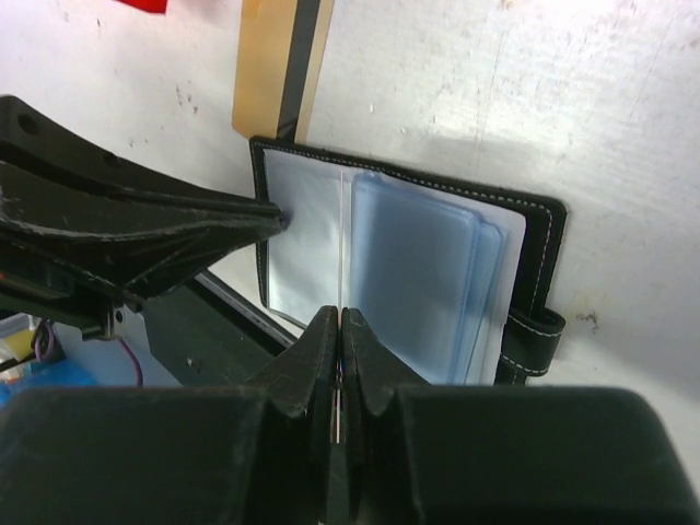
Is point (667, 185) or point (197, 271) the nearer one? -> point (667, 185)
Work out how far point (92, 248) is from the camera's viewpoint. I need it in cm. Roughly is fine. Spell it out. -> eighteen centimetres
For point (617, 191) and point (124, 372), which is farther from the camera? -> point (124, 372)
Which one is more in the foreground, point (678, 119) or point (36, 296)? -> point (678, 119)
